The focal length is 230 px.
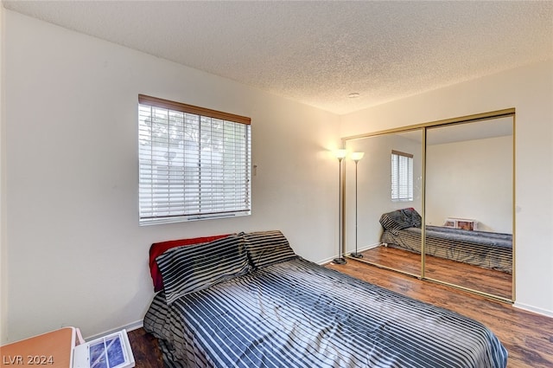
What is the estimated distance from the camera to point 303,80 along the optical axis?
105 inches

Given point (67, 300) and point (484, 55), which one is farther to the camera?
point (484, 55)

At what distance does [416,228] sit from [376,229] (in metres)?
0.62

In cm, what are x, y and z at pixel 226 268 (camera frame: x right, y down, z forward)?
(-48, 82, 226)

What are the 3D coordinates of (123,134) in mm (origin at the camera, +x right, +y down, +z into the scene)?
(-1321, -427, 2021)

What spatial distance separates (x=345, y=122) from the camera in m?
3.99

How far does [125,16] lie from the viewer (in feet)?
5.51

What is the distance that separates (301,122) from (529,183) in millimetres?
2604

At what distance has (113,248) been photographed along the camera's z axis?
6.50 feet

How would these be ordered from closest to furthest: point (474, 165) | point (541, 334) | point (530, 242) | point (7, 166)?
point (7, 166), point (541, 334), point (530, 242), point (474, 165)

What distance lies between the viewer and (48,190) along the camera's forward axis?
1.72 metres

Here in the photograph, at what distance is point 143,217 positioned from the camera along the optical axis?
2.14m

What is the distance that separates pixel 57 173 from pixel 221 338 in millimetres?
1687

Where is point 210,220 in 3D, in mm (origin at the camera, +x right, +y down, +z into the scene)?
(-720, 395, 2541)

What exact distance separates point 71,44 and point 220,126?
1344 millimetres

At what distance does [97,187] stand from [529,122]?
13.5ft

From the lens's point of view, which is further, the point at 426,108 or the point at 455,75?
the point at 426,108

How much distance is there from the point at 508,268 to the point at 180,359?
11.3ft

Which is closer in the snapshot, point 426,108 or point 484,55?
point 484,55

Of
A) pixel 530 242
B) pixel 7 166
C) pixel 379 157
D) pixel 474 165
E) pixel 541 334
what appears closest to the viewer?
pixel 7 166

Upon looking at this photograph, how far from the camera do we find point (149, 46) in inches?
80.3

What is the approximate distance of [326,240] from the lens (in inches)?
149

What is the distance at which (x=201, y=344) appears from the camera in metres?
1.43
